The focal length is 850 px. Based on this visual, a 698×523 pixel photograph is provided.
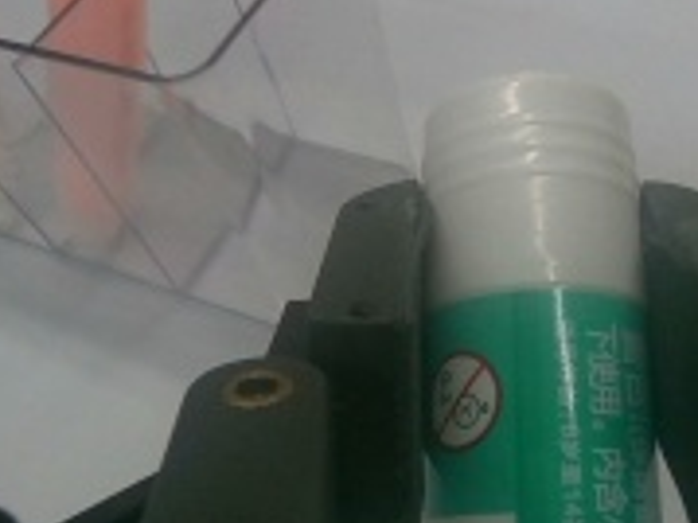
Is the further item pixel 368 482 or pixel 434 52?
pixel 434 52

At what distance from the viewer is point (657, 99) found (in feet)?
0.77

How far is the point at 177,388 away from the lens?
0.700 feet

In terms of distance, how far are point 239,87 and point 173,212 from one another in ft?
0.14

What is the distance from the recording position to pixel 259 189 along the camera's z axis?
170mm

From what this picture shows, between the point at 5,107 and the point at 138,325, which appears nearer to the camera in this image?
the point at 5,107

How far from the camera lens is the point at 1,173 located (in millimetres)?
216

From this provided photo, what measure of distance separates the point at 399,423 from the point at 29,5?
179 millimetres

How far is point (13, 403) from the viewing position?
0.22 metres

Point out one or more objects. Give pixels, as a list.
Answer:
- green-and-white glue stick [532,439]

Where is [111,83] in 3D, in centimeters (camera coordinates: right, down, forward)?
(-4.0, -3.1, 15.3)

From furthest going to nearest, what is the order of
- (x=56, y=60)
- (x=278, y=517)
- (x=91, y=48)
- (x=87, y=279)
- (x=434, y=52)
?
(x=434, y=52), (x=87, y=279), (x=91, y=48), (x=56, y=60), (x=278, y=517)

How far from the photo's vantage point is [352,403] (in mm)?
76

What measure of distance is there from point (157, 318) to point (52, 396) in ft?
0.10

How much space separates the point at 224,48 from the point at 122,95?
2.1cm

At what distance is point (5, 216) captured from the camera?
240 mm

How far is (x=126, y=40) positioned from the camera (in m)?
0.18

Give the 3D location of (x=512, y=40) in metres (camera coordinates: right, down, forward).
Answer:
(0.051, -0.069, 0.259)
